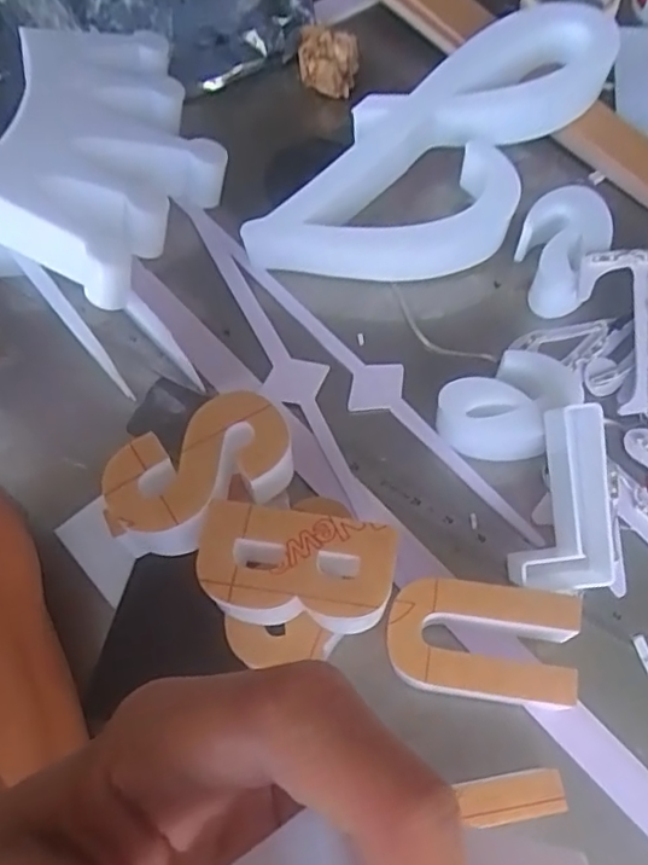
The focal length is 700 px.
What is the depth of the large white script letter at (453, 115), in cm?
54.6
